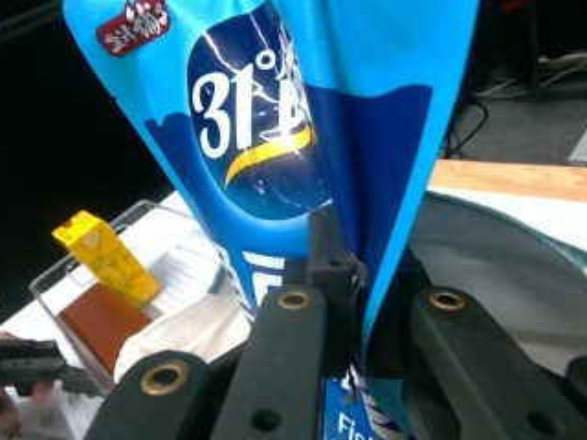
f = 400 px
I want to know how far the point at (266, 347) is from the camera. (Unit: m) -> Looking through the camera, the point at (266, 347) is about 0.060 meters away.
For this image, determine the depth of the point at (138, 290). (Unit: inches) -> Looking through the camera, the point at (138, 290) is about 17.7 inches away.
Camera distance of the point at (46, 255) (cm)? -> In this image, the depth of the point at (46, 255) is roughly 117.6 centimeters.
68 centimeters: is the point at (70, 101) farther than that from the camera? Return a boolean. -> true
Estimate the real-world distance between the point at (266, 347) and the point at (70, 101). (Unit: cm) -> The real-world distance between the point at (266, 347) and the point at (70, 101) is approximately 127.8 centimeters.
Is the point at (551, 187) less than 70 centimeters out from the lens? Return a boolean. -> true
